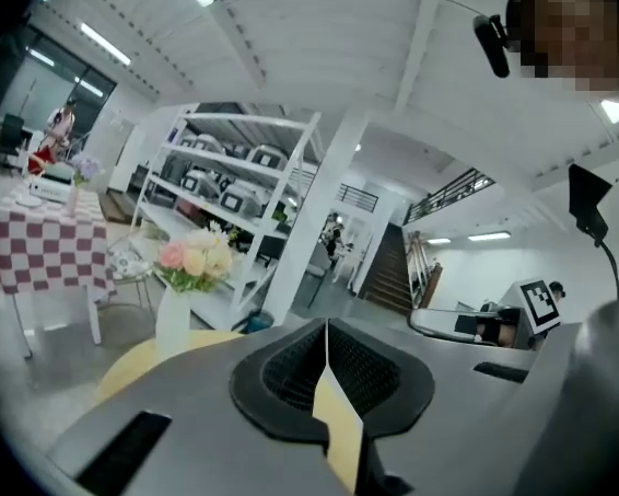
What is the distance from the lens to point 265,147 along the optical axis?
125.9 cm

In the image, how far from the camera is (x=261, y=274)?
1541 millimetres

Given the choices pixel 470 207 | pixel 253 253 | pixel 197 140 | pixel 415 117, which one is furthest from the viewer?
pixel 470 207

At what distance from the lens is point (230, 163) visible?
1222 millimetres

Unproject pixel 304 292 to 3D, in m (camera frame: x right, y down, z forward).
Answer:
(-0.075, 0.658, 2.410)

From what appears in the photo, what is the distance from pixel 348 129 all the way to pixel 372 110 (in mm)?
404

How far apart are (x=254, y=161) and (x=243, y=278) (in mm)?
947

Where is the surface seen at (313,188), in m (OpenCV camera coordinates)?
(0.033, -0.559, 1.515)

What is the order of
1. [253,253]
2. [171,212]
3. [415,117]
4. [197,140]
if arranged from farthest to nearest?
1. [171,212]
2. [197,140]
3. [415,117]
4. [253,253]

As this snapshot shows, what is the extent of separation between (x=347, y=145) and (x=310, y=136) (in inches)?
22.71

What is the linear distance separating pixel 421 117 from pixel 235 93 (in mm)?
2711

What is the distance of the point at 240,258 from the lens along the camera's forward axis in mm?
1602

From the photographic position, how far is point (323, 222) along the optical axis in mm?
1540

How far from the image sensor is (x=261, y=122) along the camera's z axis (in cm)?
115.8

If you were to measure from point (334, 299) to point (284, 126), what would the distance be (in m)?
2.502

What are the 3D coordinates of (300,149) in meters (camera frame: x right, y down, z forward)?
(-0.074, -0.700, 1.075)

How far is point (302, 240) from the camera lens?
154.3 cm

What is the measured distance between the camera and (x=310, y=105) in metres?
1.679

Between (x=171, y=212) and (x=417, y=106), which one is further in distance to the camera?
(x=171, y=212)

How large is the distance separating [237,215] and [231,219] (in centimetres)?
23.0

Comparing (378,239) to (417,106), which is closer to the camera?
(417,106)

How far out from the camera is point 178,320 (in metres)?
0.290

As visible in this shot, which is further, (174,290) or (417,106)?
(417,106)
